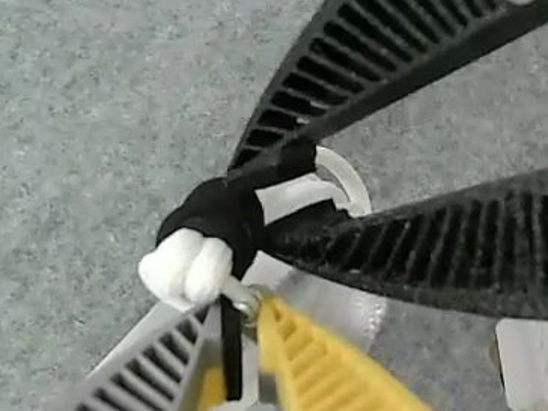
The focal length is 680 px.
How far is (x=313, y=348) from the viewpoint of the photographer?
11.7 cm

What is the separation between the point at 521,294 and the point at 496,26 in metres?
0.041

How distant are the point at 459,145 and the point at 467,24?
0.790 feet

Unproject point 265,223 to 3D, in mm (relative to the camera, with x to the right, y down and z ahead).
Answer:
(-2, 4, 154)

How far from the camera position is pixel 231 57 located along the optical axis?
14.05 inches

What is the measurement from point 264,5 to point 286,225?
0.249 metres

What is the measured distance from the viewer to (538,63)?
35.5cm

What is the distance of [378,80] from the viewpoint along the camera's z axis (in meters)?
0.121

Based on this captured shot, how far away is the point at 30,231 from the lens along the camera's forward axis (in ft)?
1.074

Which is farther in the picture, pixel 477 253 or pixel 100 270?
pixel 100 270

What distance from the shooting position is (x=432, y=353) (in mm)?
309

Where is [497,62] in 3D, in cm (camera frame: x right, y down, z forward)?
(11.6, -7.4, 35.6)

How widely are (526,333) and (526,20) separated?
215 mm

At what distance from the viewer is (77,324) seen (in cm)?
31.3

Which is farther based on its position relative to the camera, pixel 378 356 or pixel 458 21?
pixel 378 356

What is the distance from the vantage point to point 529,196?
11.1cm

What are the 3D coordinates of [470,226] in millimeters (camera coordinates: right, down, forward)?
(33, 4, 114)

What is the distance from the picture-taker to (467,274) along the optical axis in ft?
0.371

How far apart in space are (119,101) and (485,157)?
7.30 inches

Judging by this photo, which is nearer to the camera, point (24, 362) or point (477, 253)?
point (477, 253)

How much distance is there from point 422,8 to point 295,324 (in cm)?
6.0

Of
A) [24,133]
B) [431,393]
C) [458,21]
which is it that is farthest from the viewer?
[24,133]

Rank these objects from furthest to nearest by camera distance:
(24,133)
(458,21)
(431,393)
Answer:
1. (24,133)
2. (431,393)
3. (458,21)
